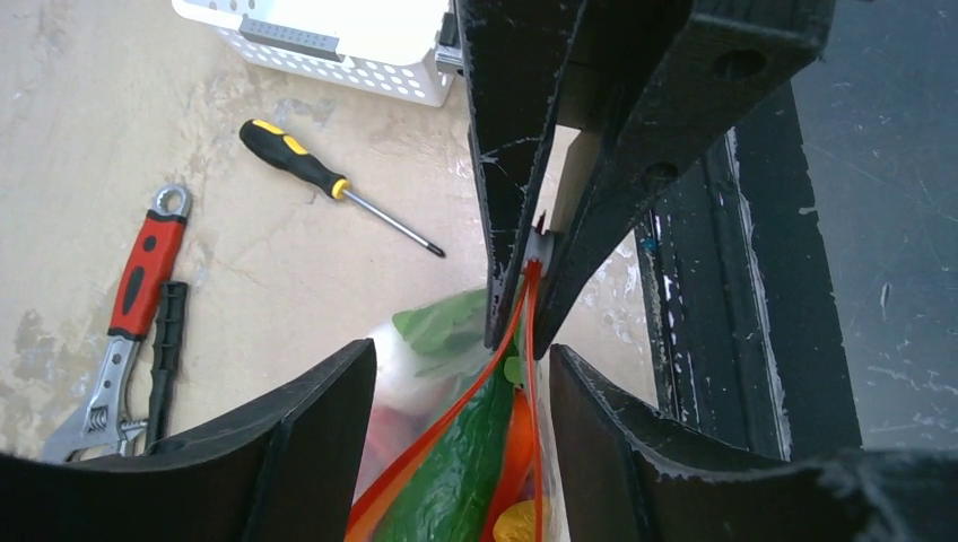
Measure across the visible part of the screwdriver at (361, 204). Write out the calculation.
Actual size: about 19.5 cm
Edge pixels: (242, 125), (440, 257)
Size in pixels = sqrt((440 - 242)^2 + (257 - 125)^2) = 238 px
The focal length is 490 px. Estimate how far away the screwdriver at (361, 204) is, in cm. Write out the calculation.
Distance = focal length * actual size / size in pixels = 490 * 19.5 / 238 = 40.1 cm
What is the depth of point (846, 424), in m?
0.32
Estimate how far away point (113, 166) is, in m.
0.44
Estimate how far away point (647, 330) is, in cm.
35.4
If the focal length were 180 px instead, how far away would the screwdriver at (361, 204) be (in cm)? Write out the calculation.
Distance = focal length * actual size / size in pixels = 180 * 19.5 / 238 = 14.7 cm
